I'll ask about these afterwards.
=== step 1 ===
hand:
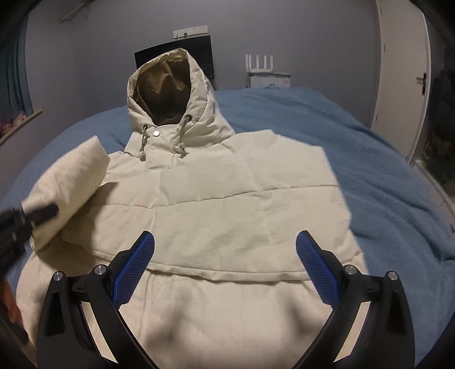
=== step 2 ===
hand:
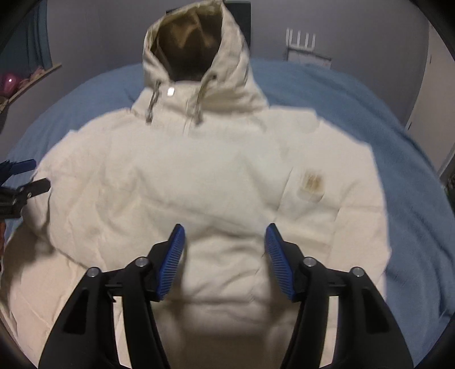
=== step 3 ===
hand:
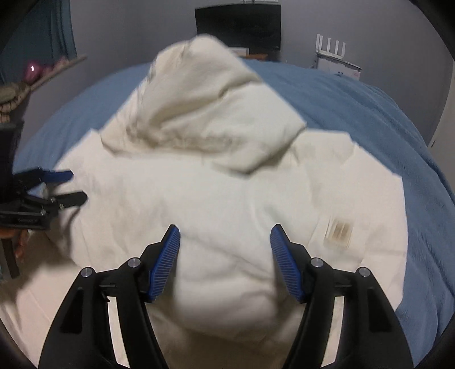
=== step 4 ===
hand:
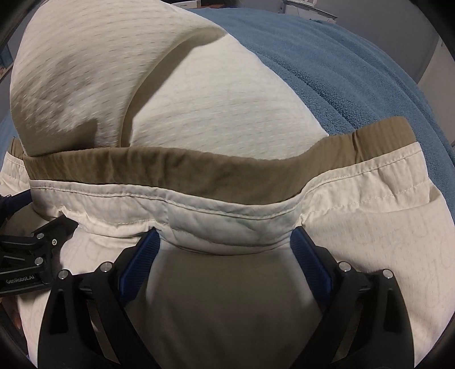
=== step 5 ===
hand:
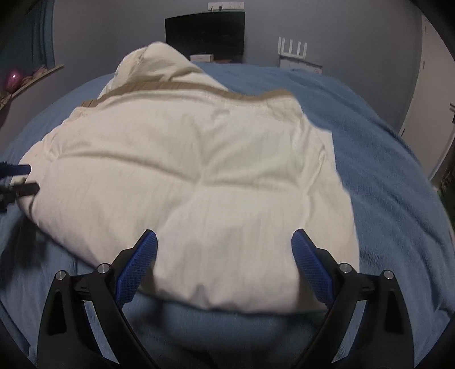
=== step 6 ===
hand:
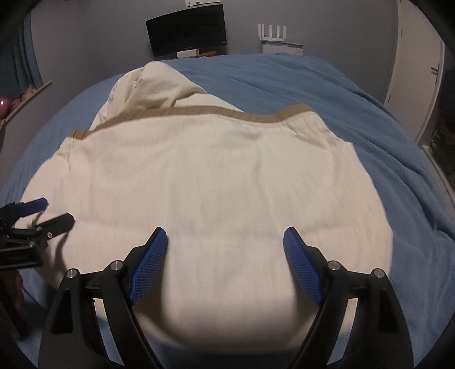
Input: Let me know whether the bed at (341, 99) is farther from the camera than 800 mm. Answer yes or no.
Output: no
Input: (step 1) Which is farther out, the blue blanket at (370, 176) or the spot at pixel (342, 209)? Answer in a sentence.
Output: Of the blue blanket at (370, 176) and the spot at pixel (342, 209), the one sitting further away is the blue blanket at (370, 176).
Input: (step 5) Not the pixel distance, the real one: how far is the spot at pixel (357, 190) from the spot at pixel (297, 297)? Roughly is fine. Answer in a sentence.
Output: The Euclidean distance from the spot at pixel (357, 190) to the spot at pixel (297, 297) measures 189 mm.
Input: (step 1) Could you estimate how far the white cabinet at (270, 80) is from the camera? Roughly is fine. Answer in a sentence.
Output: The white cabinet at (270, 80) is at a depth of 1363 mm.
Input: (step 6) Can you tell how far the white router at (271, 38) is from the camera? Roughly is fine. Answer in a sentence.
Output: The depth at the white router at (271, 38) is 1160 mm.
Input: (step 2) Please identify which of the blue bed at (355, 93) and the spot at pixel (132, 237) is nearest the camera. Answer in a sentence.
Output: Between the blue bed at (355, 93) and the spot at pixel (132, 237), the lens is nearest to the spot at pixel (132, 237).
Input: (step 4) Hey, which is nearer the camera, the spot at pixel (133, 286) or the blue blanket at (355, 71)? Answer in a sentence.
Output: Between the spot at pixel (133, 286) and the blue blanket at (355, 71), the one closer to the camera is the spot at pixel (133, 286).
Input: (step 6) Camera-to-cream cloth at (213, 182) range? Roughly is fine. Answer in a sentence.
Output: The cream cloth at (213, 182) has a depth from the camera of 146 mm.
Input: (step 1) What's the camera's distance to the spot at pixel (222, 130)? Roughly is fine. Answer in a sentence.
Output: The spot at pixel (222, 130) lies at roughly 351 mm from the camera.
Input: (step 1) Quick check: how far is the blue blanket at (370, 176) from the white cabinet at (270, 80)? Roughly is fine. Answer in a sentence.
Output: distance from the blue blanket at (370, 176) to the white cabinet at (270, 80) is roughly 1454 mm
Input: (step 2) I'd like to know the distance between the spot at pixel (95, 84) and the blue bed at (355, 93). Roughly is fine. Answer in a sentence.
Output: The spot at pixel (95, 84) and the blue bed at (355, 93) sit about 1064 mm from each other.
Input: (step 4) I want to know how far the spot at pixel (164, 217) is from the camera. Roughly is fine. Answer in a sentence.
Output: The distance from the camera to the spot at pixel (164, 217) is 103 mm.
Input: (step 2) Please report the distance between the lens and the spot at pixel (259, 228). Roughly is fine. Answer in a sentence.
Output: The spot at pixel (259, 228) has a depth from the camera of 132 mm.
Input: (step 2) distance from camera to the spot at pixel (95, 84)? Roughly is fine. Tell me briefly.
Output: The depth of the spot at pixel (95, 84) is 570 mm.
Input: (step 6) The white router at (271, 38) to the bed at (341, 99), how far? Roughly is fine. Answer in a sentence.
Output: Taking depth into account, the white router at (271, 38) and the bed at (341, 99) are 1377 mm apart.
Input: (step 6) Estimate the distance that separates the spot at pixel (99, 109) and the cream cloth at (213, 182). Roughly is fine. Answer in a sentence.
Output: From the spot at pixel (99, 109) to the cream cloth at (213, 182) it is 667 mm.
